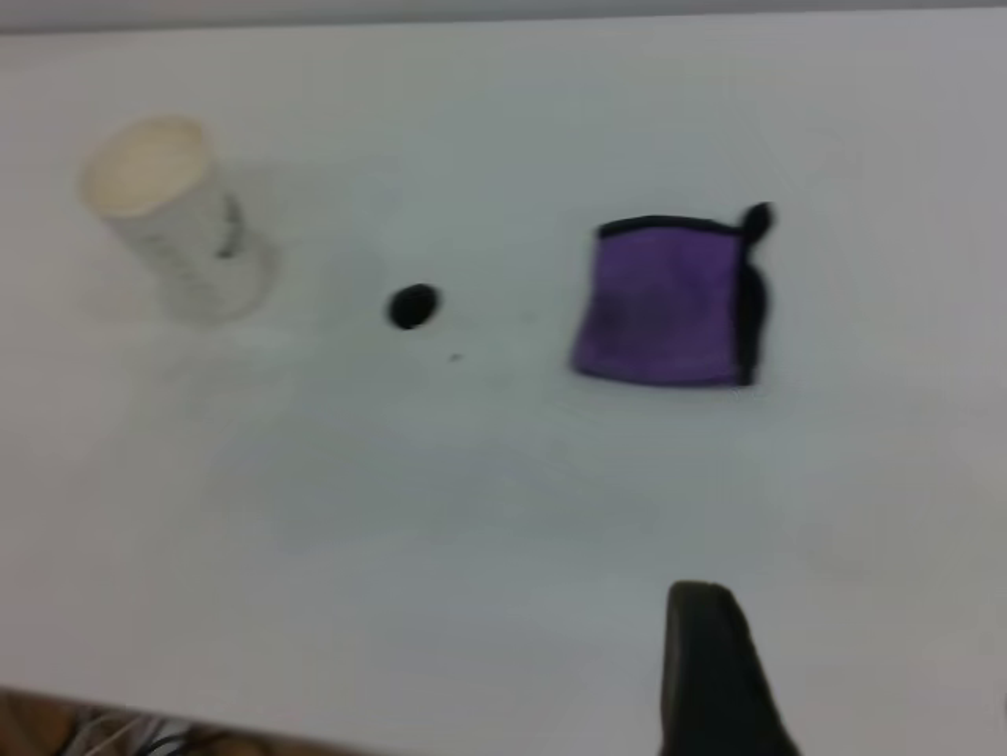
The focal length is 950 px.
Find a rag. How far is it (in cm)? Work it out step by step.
Location: (667, 303)
Edge pixels: (591, 288), (767, 298)
Size in the image = √((767 - 591)² + (298 - 288)²) = 176 px
Real size ≈ 7.6 cm
Distance = focal length · real size / size in the image = 950 · 7.6 / 176 = 41.0 cm
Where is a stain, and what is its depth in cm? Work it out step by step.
Location: (414, 306)
Edge pixels: (388, 319), (440, 293)
Size in the image = √((440 - 388)² + (319 - 293)²) = 58 px
Real size ≈ 2.8 cm
Distance = focal length · real size / size in the image = 950 · 2.8 / 58 = 45.9 cm
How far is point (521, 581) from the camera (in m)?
0.373
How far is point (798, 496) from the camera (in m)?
0.370
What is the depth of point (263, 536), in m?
0.407
